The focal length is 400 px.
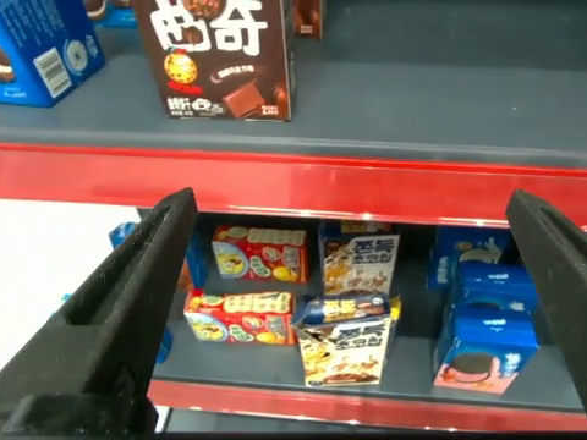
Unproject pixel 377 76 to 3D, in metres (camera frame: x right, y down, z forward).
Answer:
(0.066, -0.112, 0.308)

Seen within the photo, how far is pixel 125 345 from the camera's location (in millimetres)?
83

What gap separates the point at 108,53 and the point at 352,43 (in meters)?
0.214

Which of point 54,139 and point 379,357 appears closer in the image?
point 54,139

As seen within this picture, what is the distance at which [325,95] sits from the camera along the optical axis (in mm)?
289

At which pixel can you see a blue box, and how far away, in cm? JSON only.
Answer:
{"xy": [3, 55], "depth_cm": 27.4}

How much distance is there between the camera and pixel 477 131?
249 mm

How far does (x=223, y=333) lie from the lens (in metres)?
0.552

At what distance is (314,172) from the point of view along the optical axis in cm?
24.4

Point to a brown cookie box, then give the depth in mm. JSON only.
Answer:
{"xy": [223, 55], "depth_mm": 241}

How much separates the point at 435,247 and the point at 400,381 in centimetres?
19.7

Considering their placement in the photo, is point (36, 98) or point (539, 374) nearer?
point (36, 98)

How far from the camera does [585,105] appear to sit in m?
0.268

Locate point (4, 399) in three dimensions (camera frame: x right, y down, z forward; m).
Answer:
(-0.047, 0.029, 0.067)

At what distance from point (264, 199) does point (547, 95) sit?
0.220m

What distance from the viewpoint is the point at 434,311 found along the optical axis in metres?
0.585

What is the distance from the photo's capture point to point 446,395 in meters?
0.494

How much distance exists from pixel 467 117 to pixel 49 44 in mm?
293
